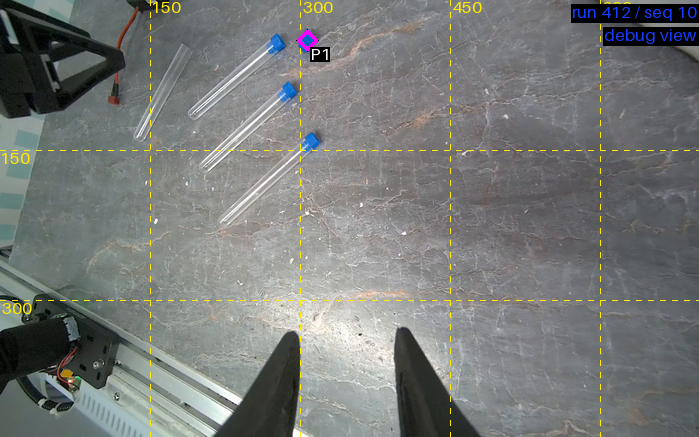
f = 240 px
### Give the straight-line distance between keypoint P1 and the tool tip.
~12.5 inches

